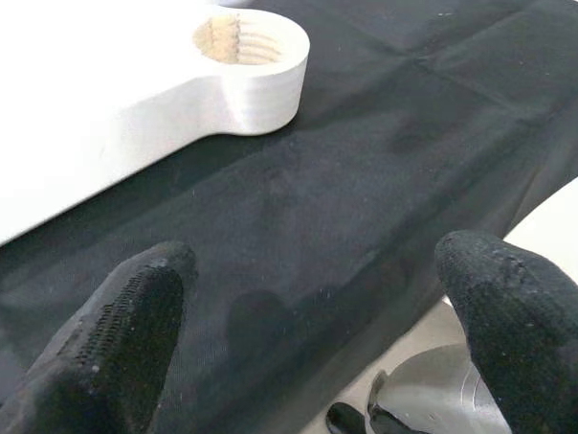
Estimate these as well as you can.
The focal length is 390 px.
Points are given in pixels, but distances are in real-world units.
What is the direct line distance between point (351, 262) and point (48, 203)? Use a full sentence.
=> As the crow flies, point (351, 262) to point (48, 203) is 15.7 cm.
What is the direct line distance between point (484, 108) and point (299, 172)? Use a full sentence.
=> As the crow flies, point (484, 108) to point (299, 172) is 16.2 cm.
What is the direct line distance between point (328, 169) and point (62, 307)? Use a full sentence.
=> As the crow flies, point (328, 169) to point (62, 307) is 15.7 cm.
